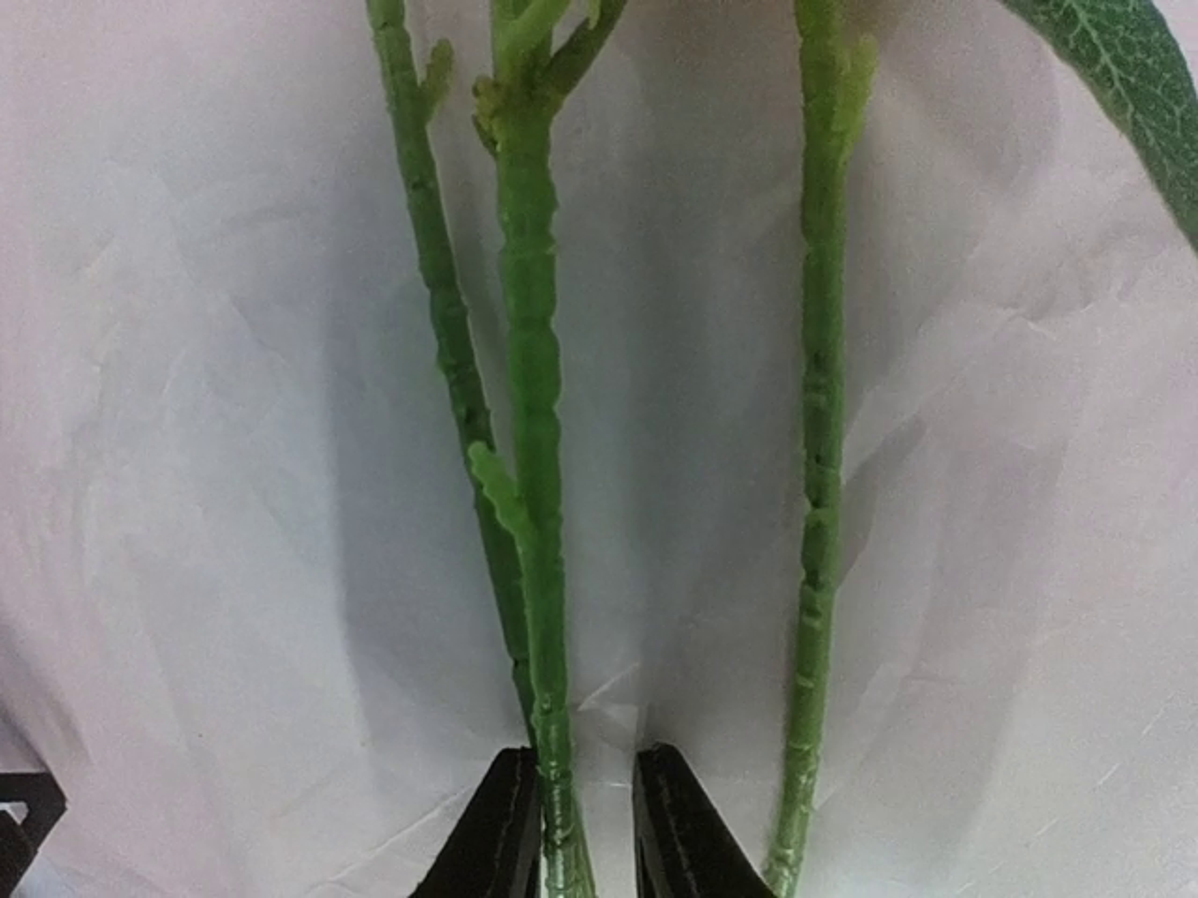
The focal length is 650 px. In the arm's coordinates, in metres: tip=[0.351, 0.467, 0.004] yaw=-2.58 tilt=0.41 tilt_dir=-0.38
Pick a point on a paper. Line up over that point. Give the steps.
Paper: at (255, 668)
Where the gripper would land: (601, 767)
Gap right in the picture: about -0.070 m
Gap up in the picture: about 0.006 m
Picture right, in the arm's axes = (cos(yaw), sin(yaw)) = (cos(-2.58), sin(-2.58)) = (-0.846, -0.533)
Picture up, in the arm's axes = (-sin(yaw), cos(yaw)) = (0.533, -0.846)
Move = gap right * picture right + gap up * picture up = -0.070 * (-0.846, -0.533) + 0.006 * (0.533, -0.846) = (0.062, 0.032) m
Target = tip + move = (0.351, 0.467) + (0.062, 0.032) = (0.413, 0.499) m
Distance to move = sqrt(0.062^2 + 0.032^2) = 0.070 m
Lined up already (within 0.02 m)? 0.070 >= 0.02, so no
